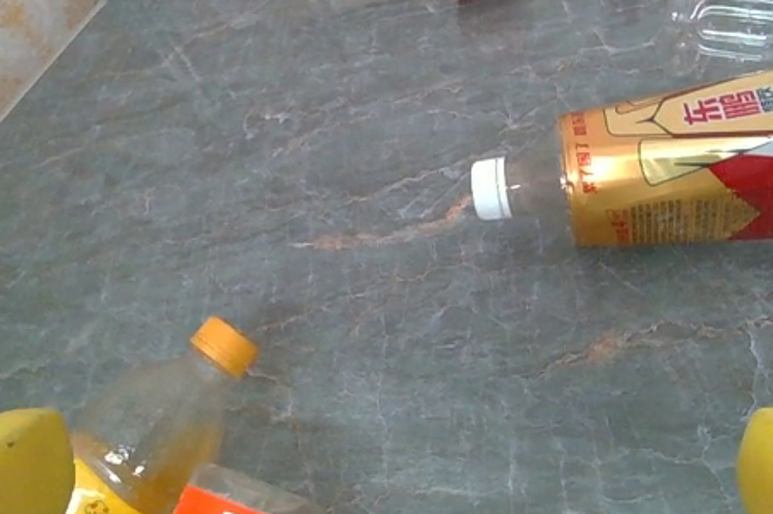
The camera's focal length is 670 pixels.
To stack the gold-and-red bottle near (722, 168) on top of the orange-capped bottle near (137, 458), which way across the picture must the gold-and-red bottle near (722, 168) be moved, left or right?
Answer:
Left
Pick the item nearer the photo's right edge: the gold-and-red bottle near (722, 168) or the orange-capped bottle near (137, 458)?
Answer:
The gold-and-red bottle
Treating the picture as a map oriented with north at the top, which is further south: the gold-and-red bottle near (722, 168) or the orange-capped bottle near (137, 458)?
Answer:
The orange-capped bottle
